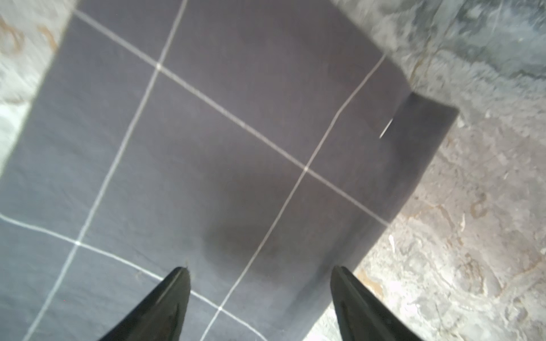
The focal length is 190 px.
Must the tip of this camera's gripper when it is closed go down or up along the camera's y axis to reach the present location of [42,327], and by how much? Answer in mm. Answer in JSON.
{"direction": "down", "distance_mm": 40}

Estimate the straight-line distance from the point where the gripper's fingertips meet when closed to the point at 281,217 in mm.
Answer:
39

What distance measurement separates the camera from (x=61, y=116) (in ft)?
0.315

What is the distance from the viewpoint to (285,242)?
0.130 metres

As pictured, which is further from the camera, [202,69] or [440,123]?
[440,123]

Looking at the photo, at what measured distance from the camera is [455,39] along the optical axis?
0.116 metres

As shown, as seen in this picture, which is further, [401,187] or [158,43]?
[401,187]

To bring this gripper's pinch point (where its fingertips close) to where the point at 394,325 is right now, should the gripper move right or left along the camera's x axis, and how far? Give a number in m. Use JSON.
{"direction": "right", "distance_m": 0.041}

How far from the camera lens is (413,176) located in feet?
0.423

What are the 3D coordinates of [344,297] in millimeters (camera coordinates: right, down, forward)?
(36, 55, 88)

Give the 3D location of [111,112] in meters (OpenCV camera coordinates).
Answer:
(-0.079, -0.027, 0.098)

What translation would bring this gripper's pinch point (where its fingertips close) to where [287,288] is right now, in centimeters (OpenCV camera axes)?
(1.5, 2.9, 4.1)

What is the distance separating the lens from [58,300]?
0.114 metres

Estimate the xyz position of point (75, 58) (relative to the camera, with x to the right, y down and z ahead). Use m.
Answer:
(-0.093, -0.051, 0.094)

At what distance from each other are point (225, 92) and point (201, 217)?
72 millimetres

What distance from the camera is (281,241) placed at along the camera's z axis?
12.9 centimetres

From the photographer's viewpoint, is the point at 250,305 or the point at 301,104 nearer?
the point at 301,104

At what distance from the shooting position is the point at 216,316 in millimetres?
135

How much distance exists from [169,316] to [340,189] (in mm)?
111

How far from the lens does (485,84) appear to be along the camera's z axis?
122mm

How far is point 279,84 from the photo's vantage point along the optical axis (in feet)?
0.349

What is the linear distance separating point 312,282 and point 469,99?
15.4 centimetres

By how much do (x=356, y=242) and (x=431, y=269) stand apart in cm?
6.6

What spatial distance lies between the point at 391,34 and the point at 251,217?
0.435ft

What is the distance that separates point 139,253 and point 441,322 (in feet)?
0.758
